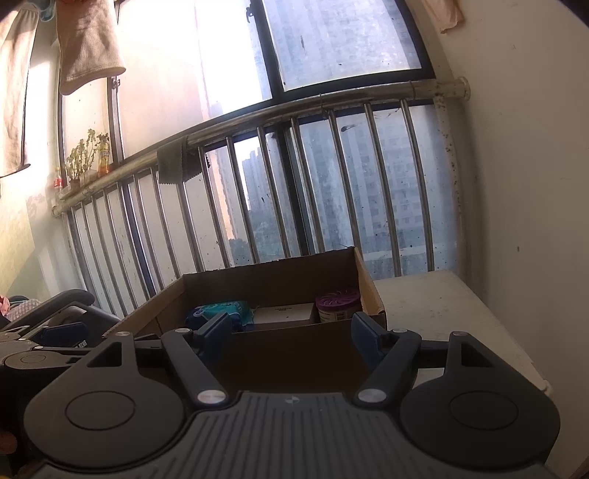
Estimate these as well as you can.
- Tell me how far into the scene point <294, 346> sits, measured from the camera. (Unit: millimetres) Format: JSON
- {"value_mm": 180}
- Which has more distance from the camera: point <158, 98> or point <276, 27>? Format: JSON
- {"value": "point <158, 98>"}
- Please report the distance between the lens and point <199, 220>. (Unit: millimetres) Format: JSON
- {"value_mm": 945}
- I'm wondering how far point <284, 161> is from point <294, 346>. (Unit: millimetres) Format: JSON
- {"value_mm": 750}
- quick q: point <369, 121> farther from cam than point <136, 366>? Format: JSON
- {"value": true}
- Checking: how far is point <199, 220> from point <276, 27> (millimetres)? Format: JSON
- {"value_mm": 804}
